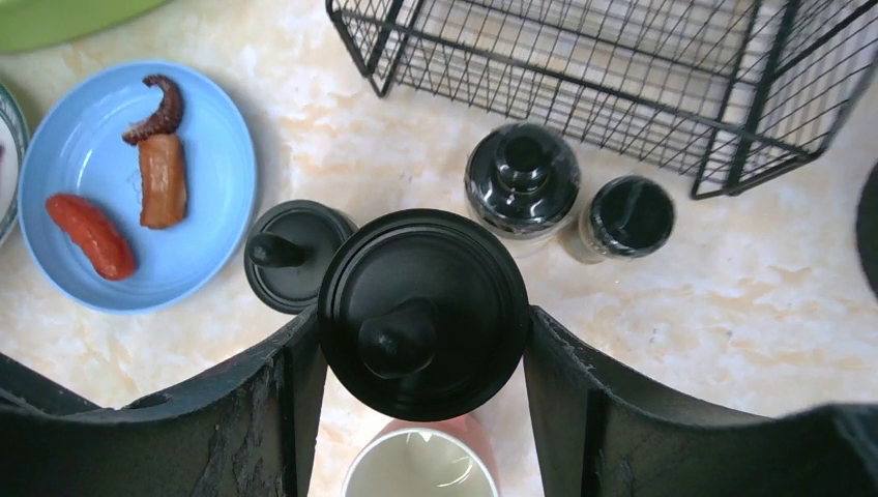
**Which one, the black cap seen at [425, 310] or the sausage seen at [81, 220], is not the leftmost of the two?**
the black cap

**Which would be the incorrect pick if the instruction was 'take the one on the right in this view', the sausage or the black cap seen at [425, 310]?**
the sausage

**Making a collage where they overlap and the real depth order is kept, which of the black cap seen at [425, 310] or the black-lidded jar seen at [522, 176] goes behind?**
the black-lidded jar

